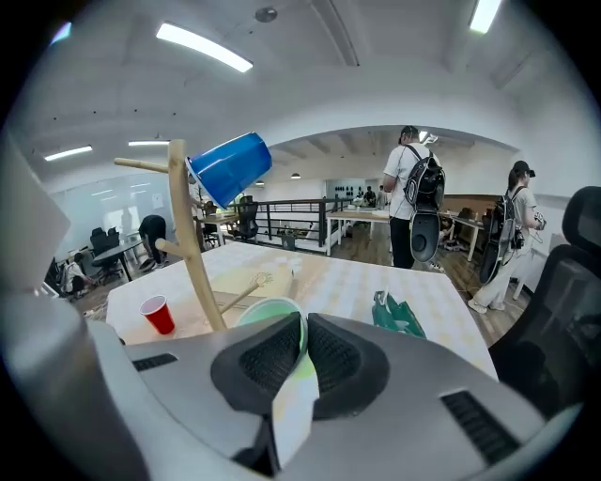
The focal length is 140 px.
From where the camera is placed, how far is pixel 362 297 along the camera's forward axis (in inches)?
14.70

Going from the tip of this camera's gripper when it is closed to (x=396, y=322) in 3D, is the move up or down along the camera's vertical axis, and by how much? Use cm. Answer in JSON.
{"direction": "down", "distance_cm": 7.4}

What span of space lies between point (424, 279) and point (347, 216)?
6.436 ft

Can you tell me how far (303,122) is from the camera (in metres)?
2.205

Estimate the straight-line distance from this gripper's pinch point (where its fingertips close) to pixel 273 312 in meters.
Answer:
0.038

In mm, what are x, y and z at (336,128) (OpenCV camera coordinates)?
(567, -1975, 2015)

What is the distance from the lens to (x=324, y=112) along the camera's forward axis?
1.983m

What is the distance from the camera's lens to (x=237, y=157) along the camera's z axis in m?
0.119

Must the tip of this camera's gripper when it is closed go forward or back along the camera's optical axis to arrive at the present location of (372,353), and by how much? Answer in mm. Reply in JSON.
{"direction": "back", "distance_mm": 58}

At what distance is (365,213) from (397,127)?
5.158 ft

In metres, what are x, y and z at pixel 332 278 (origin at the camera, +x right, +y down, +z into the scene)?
(0.102, 0.123, 0.481)

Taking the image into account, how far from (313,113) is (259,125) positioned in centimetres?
129.7

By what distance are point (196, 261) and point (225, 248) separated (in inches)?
30.55

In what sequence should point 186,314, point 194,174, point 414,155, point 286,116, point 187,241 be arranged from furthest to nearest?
point 286,116 → point 414,155 → point 186,314 → point 187,241 → point 194,174

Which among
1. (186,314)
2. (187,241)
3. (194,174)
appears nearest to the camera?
(194,174)

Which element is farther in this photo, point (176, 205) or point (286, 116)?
point (286, 116)

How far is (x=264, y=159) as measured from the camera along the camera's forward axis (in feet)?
0.446

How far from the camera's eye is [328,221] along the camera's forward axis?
2393 mm

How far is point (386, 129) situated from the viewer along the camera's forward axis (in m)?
1.781

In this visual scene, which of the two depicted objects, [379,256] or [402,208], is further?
[379,256]

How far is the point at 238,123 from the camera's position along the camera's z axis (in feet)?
8.998

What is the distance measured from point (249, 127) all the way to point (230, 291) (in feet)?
12.695

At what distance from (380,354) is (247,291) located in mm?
183

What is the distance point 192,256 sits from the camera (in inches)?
5.25

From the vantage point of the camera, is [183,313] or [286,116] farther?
[286,116]

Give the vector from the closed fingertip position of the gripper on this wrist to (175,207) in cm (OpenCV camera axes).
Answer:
(-12.6, -9.1, 0.9)

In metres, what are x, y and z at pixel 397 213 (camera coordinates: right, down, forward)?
(0.928, -0.292, 1.239)
